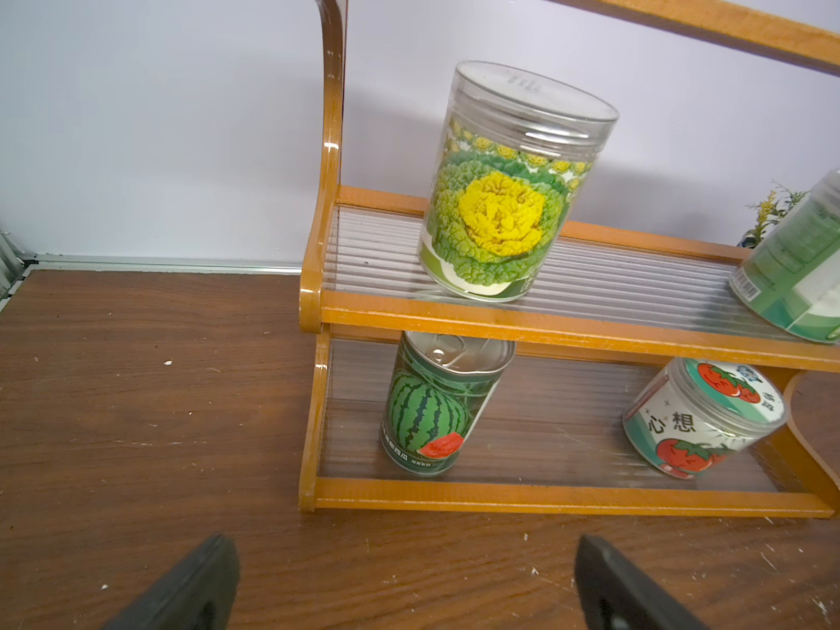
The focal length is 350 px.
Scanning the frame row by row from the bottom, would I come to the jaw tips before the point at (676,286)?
yes
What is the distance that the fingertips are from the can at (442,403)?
13.6 centimeters
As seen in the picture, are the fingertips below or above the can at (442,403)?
below
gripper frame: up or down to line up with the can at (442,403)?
down
